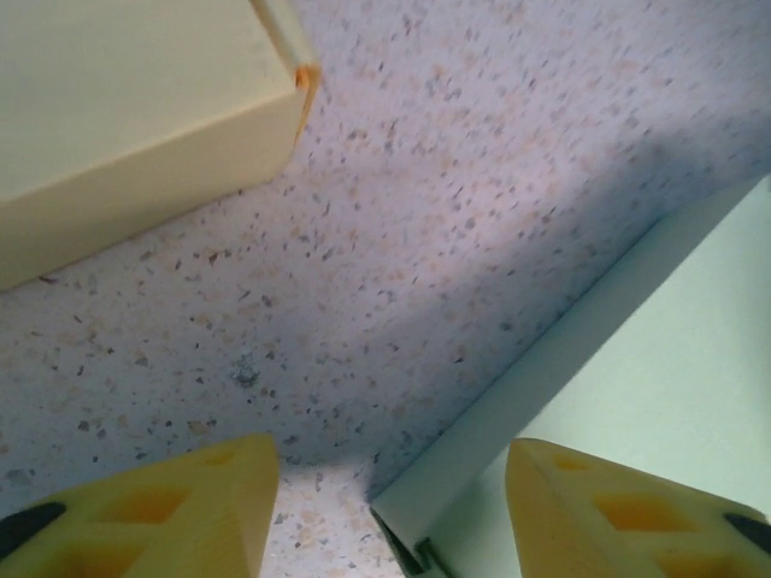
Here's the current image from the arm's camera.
<question>how far do I still have to push forward to be even with the tan box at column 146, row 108
Report lengths in inches. Round it.</question>
<answer>1 inch.</answer>
<question>Would a move to the left bring the gripper in line with the tan box?
[a] No [b] Yes</question>
<answer>b</answer>
